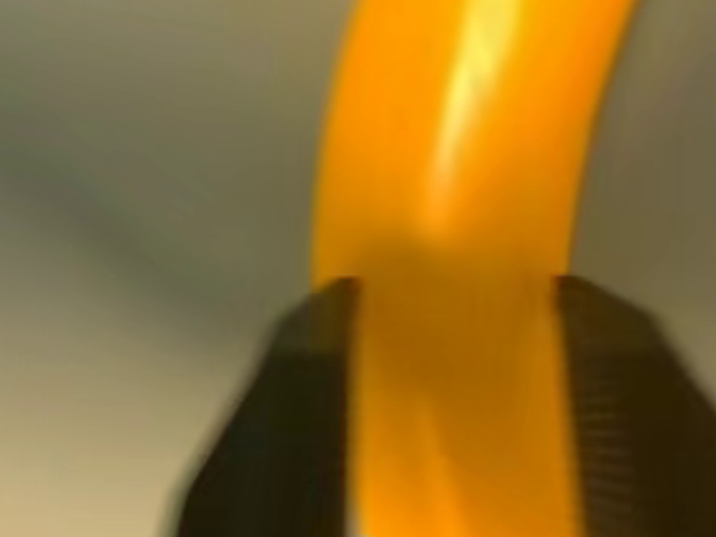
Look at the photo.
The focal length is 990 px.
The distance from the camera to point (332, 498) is 9.5 centimeters.
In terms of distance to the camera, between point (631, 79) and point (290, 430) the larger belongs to point (631, 79).
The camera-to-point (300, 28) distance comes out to 14.4 centimeters.
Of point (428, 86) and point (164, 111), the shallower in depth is point (428, 86).
